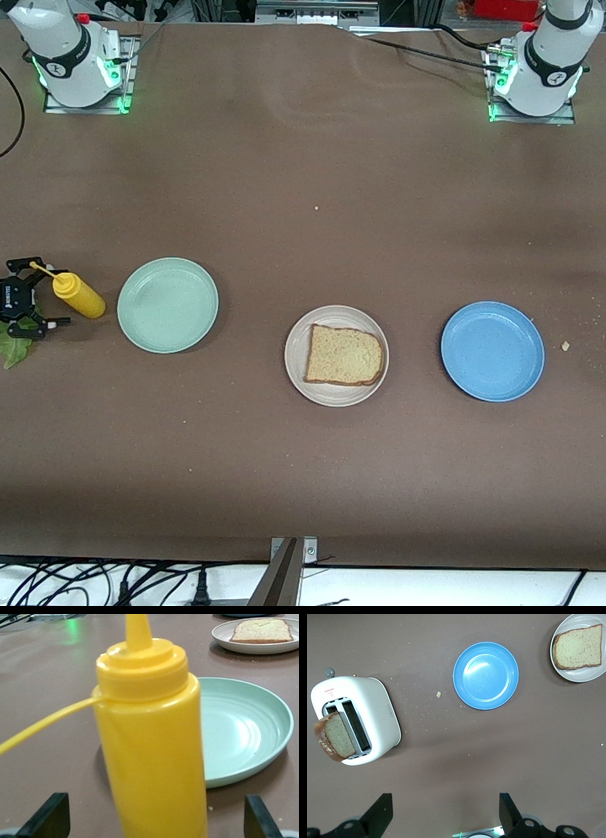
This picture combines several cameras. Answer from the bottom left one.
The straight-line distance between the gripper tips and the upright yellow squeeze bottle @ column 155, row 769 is 4.8 centimeters.
